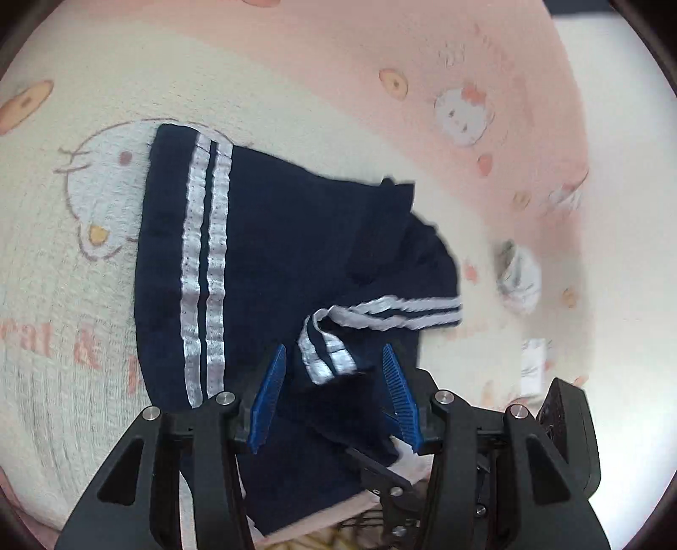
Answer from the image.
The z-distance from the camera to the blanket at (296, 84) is 201 mm.
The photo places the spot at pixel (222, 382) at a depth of 122 mm.
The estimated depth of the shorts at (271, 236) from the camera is 154 mm.
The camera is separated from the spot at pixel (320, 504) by 138 mm.
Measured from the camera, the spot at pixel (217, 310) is 128 mm away.
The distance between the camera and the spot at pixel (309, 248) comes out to 170 mm.
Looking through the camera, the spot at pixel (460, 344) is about 293 mm away.
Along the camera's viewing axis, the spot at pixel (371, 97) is 284 mm out.
